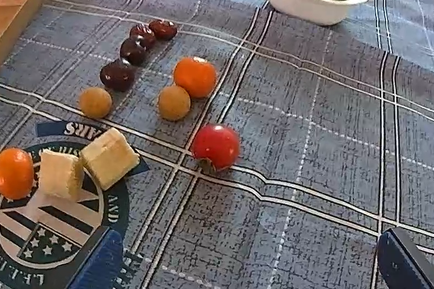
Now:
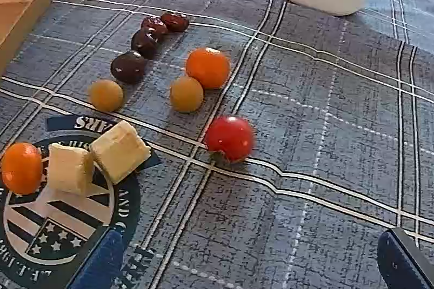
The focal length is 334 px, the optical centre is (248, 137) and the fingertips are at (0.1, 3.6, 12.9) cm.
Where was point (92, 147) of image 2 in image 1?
[82, 154]
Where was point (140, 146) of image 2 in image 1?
[129, 153]
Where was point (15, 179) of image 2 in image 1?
[7, 183]
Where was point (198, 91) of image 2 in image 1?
[185, 99]
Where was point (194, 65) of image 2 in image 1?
[181, 74]
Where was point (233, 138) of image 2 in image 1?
[219, 146]
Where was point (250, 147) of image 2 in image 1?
[236, 155]
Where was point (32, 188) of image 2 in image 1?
[23, 193]
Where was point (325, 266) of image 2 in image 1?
[308, 270]
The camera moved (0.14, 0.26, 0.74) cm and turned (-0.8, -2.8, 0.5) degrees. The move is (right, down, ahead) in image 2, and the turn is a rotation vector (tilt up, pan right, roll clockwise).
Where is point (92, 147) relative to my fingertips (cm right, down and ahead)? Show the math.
In image 1: (82, 154)
Lens distortion: too large to triangulate
Depth by eye ≈ 19.2 cm
Right of the camera ≈ -9.7 cm
Down from the camera ≈ 0.7 cm
From the fingertips = (right, down, depth) - fingertips = (-9.7, 0.7, 19.2) - (0.1, 3.6, 12.9) = (-9.8, -2.9, 6.3) cm
Would closing now pinch that exact spot? no
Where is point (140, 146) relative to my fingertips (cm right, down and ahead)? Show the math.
In image 1: (129, 153)
Lens distortion: small
Without the rotation = (129, 153) rotated by (0.8, 2.8, -0.5) degrees = (147, 149)
Disparity in x = 147 - 140 = 7 px, too small to triangulate
Depth by eye ≈ 20.6 cm
Right of the camera ≈ -6.9 cm
Down from the camera ≈ 0.6 cm
From the fingertips = (right, down, depth) - fingertips = (-6.9, 0.6, 20.6) - (0.1, 3.6, 12.9) = (-7.0, -3.0, 7.7) cm
Would closing now pinch that exact spot? no
